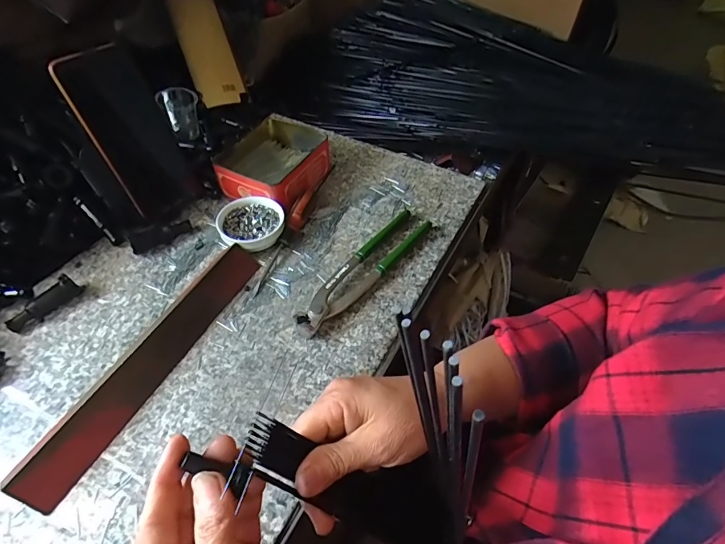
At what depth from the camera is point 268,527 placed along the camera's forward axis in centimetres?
29.1

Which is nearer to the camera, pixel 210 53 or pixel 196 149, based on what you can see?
pixel 196 149

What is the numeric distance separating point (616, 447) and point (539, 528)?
86 mm

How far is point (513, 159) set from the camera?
577mm

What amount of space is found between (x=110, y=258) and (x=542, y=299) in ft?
4.10

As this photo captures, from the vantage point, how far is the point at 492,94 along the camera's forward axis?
23.11 inches

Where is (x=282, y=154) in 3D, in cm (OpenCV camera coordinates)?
(-11.4, -16.9, 59.2)

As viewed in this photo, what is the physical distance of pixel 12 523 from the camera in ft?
0.96

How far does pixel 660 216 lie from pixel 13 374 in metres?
1.84

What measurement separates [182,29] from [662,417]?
756 mm

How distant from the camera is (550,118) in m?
0.53

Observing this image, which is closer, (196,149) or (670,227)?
(196,149)

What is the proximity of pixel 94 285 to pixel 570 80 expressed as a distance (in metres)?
0.64

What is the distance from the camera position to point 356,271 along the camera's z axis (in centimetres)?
44.5

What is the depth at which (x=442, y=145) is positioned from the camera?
591 mm

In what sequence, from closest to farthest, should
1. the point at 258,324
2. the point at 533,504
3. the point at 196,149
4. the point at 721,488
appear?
the point at 721,488
the point at 533,504
the point at 258,324
the point at 196,149

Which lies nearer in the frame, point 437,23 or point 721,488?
point 721,488

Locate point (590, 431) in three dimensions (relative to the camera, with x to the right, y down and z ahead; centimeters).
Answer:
(13.3, 9.3, 24.0)

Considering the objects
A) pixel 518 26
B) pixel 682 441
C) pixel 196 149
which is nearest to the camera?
pixel 682 441

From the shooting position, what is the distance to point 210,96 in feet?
2.10

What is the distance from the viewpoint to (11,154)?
43.2 cm

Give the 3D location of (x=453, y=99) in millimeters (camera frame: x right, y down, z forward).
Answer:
(135, -254, 608)

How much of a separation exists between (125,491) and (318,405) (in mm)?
170
